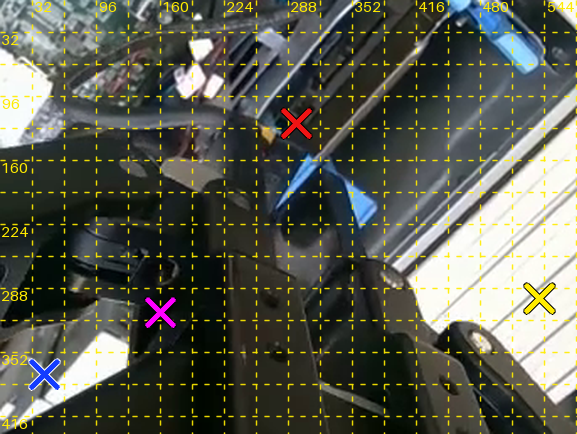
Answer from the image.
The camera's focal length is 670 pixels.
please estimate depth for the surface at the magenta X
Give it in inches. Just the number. 4.3
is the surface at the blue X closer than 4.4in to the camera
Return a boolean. False
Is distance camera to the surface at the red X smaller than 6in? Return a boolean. False
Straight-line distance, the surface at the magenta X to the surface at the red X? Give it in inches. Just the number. 5.0
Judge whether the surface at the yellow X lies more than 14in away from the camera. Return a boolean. True
